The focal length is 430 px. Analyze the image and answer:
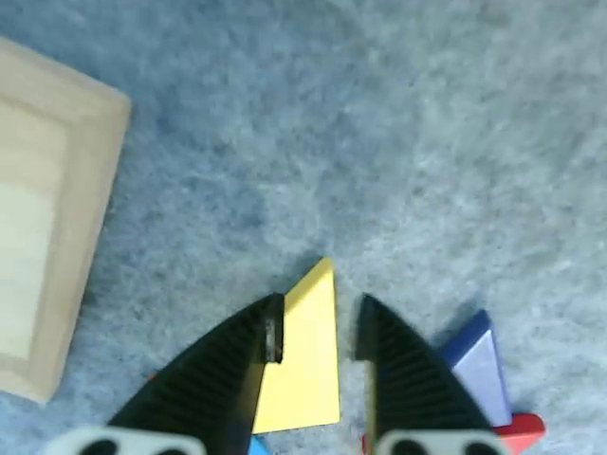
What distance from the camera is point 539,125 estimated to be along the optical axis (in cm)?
11.0

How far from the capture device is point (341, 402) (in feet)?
0.536

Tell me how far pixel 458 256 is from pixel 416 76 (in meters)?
0.055

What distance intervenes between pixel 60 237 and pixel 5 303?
4.7 centimetres

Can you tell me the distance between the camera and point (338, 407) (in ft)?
0.505

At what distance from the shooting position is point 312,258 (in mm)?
132

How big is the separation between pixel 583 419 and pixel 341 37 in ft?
0.540

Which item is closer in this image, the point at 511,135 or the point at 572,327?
the point at 511,135

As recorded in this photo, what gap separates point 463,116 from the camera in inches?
4.31

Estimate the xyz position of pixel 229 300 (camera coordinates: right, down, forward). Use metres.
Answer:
(-0.028, 0.024, 0.142)

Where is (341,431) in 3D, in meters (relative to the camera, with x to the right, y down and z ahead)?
(0.011, 0.082, 0.172)

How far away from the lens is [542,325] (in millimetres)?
141

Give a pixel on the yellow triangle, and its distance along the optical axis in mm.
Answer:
(303, 365), 143 mm

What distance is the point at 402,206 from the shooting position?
12.2 centimetres

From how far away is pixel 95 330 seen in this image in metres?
0.151

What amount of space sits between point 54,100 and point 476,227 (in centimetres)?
11.6

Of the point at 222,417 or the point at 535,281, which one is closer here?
the point at 222,417

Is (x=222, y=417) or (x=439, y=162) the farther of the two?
(x=439, y=162)
